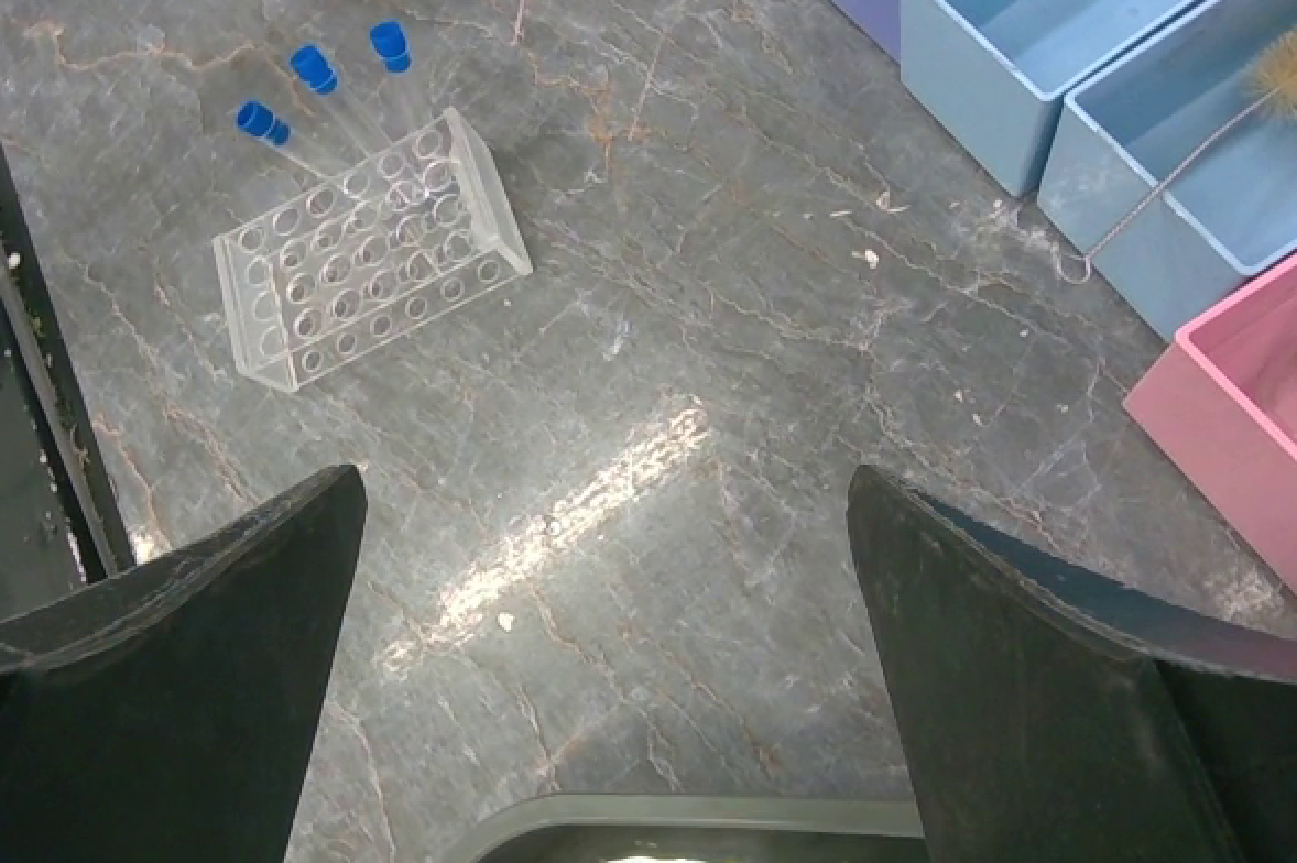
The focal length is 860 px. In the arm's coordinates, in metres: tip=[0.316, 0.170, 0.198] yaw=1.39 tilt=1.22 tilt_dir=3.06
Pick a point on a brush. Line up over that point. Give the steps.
Brush: pixel (1287, 73)
Going straight down, the gripper lands at: (751, 590)
Gap right in the picture ~ 0.182 m
Gap up in the picture ~ 0.142 m
Picture right, in the arm's axes = (cos(yaw), sin(yaw)) = (cos(1.39), sin(1.39)) = (0.180, 0.984)
Picture up, in the arm's axes = (-sin(yaw), cos(yaw)) = (-0.984, 0.180)
Move = gap right * picture right + gap up * picture up = 0.182 * (0.180, 0.984) + 0.142 * (-0.984, 0.180) = (-0.107, 0.205) m
Goal = tip + move = (0.316, 0.170) + (-0.107, 0.205) = (0.209, 0.375) m
Length of the move = sqrt((-0.107)**2 + 0.205**2) = 0.231 m
Already lined up (within 0.02 m)? 0.231 >= 0.02, so no
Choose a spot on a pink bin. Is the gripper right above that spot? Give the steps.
Pink bin: pixel (1232, 397)
Going straight down, the gripper lands at: (751, 590)
Gap right in the picture ~ 0.139 m
Gap up in the picture ~ 0.037 m
Picture right, in the arm's axes = (cos(yaw), sin(yaw)) = (cos(1.39), sin(1.39)) = (0.180, 0.984)
Picture up, in the arm's axes = (-sin(yaw), cos(yaw)) = (-0.984, 0.180)
Move = gap right * picture right + gap up * picture up = 0.139 * (0.180, 0.984) + 0.037 * (-0.984, 0.180) = (-0.011, 0.143) m
Goal = tip + move = (0.316, 0.170) + (-0.011, 0.143) = (0.305, 0.313) m
Length of the move = sqrt((-0.011)**2 + 0.143**2) = 0.143 m
Lined up (within 0.02 m)? 0.143 >= 0.02, so no
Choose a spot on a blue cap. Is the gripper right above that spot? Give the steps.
Blue cap: pixel (307, 62)
Going straight down, the gripper lands at: (751, 590)
Gap right in the picture ~ -0.149 m
Gap up in the picture ~ 0.199 m
Picture right, in the arm's axes = (cos(yaw), sin(yaw)) = (cos(1.39), sin(1.39)) = (0.180, 0.984)
Picture up, in the arm's axes = (-sin(yaw), cos(yaw)) = (-0.984, 0.180)
Move = gap right * picture right + gap up * picture up = -0.149 * (0.180, 0.984) + 0.199 * (-0.984, 0.180) = (-0.223, -0.111) m
Goal = tip + move = (0.316, 0.170) + (-0.223, -0.111) = (0.093, 0.059) m
Length of the move = sqrt((-0.223)**2 + (-0.111)**2) = 0.249 m
Lined up (within 0.02 m)? 0.249 >= 0.02, so no
